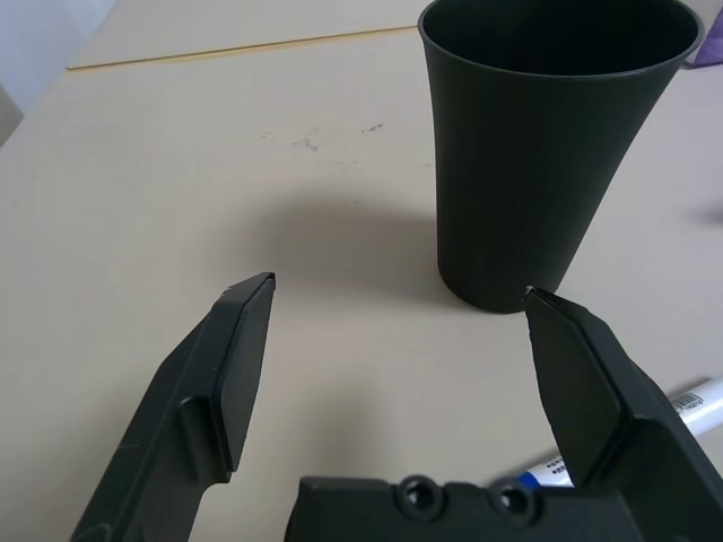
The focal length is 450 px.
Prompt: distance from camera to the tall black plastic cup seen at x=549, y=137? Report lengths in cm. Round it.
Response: 15 centimetres

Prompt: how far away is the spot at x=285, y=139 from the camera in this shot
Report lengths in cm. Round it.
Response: 40 centimetres

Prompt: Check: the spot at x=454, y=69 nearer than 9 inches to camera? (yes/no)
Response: yes

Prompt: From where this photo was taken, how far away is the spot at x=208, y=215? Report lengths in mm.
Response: 345 millimetres

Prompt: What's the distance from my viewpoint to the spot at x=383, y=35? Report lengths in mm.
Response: 508 millimetres

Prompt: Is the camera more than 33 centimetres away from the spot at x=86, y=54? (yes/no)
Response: yes

